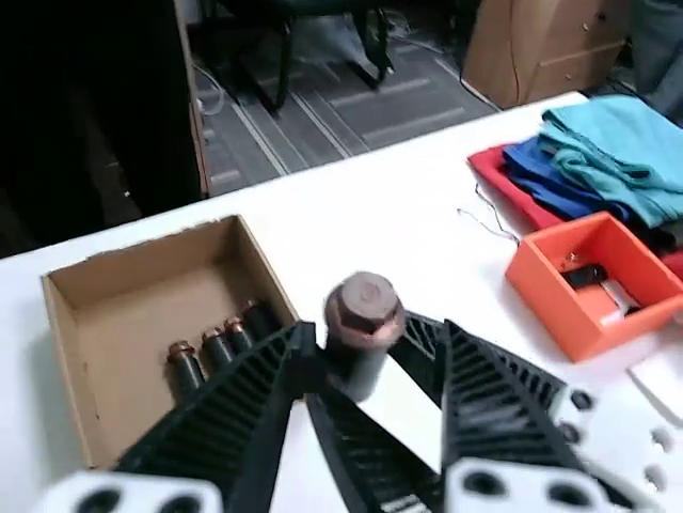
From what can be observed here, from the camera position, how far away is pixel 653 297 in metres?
0.418

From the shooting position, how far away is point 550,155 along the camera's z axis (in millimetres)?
504

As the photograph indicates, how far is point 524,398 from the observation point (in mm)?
97

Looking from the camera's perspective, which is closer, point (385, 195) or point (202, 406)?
point (202, 406)

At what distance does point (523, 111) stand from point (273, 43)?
1.523m

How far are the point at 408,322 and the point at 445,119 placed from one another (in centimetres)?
164.9

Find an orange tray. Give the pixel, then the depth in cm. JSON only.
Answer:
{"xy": [546, 302], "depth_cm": 40.5}

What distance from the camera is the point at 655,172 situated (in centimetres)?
44.2

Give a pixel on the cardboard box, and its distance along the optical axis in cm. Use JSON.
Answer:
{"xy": [75, 322], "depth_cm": 38.1}

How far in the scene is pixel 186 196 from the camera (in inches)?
40.69

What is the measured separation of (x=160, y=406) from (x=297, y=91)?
1.544m

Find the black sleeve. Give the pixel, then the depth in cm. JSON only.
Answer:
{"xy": [360, 369], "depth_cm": 13.3}

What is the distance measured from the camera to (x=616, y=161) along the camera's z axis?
456 millimetres

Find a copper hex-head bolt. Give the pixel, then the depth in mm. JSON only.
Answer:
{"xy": [363, 305], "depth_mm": 121}

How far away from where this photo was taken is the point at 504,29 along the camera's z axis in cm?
165.1

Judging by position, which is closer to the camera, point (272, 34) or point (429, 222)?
point (429, 222)

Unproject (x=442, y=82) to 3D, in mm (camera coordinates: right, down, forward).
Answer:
(378, -652, 1827)

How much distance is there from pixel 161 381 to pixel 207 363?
0.112 feet

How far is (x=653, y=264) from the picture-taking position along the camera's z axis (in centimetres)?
41.1

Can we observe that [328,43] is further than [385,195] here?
Yes

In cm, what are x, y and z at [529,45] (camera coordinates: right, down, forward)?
(61.9, -69.3, 159.7)
